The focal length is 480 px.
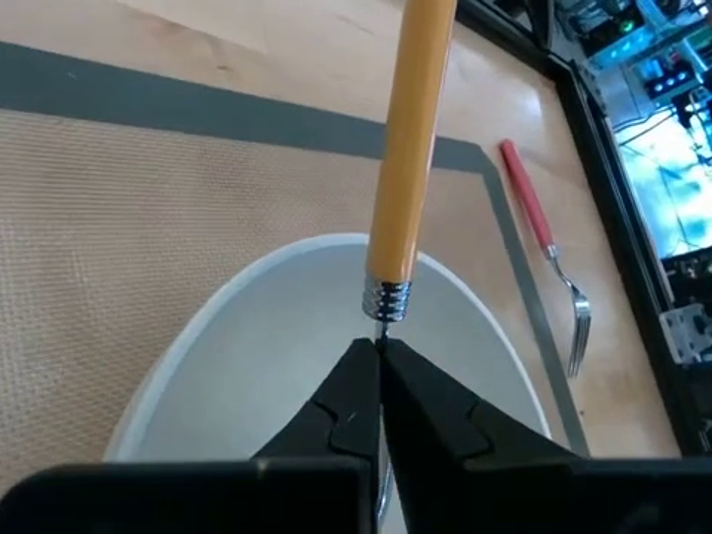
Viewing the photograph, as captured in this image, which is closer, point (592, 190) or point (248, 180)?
point (248, 180)

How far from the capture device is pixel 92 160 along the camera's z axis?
158 mm

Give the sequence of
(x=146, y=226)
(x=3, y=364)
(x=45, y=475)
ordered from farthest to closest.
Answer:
1. (x=146, y=226)
2. (x=3, y=364)
3. (x=45, y=475)

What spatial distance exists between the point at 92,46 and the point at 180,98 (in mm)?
35

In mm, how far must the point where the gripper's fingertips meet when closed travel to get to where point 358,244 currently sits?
33

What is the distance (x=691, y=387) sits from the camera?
0.484 metres

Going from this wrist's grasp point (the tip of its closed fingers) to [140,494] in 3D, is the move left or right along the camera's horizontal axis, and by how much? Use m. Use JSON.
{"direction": "left", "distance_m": 0.020}

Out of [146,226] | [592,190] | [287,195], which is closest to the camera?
[146,226]

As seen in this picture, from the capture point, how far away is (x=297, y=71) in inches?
9.73

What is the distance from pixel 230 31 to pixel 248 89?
3.0 cm

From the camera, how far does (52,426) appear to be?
12.8 cm

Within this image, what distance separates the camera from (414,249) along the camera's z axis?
0.309 ft

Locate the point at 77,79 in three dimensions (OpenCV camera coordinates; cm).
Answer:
(-9.8, -6.6, 16.3)

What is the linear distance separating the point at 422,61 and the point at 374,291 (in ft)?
0.138

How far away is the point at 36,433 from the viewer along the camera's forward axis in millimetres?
125

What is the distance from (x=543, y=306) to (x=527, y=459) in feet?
1.083

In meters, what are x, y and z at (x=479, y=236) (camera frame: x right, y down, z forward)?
(0.083, -0.020, 0.328)

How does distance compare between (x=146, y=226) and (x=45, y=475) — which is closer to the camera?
(x=45, y=475)

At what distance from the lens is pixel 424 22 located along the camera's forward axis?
0.080 meters

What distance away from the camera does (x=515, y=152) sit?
0.400 m

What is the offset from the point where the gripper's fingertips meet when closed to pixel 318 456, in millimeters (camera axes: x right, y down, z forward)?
(-9, 3, -51)

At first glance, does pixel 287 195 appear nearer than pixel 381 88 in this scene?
Yes

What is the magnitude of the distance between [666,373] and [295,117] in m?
0.455

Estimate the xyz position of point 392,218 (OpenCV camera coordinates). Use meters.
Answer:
(0.007, -0.009, 0.090)

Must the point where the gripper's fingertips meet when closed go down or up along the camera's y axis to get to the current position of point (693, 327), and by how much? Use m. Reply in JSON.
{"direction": "down", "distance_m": 0.047}

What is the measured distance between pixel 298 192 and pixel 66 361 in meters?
0.122

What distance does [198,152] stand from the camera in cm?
19.0
